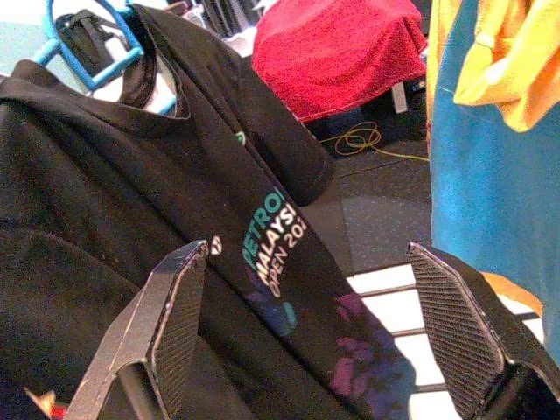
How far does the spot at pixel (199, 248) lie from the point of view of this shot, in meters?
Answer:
0.098m
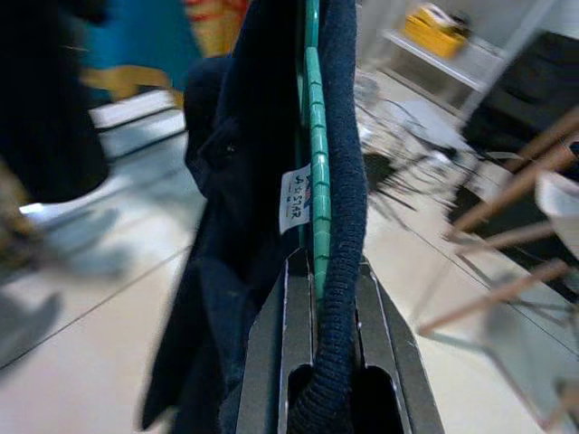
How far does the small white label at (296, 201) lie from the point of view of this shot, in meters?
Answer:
0.116m
